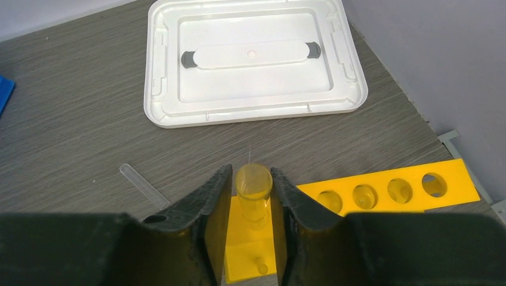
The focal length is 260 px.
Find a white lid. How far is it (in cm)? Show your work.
Position in the image: (257, 75)
Opposite edges: (146, 63), (359, 63)
Apparent span = 359 - 146 = 213 px
Actual span ≈ 29.8 cm
Depth = focal length × actual span / apparent span = 260 × 29.8 / 213 = 36.4 cm
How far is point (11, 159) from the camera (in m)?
0.318
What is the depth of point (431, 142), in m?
0.339
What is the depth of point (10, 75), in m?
0.360
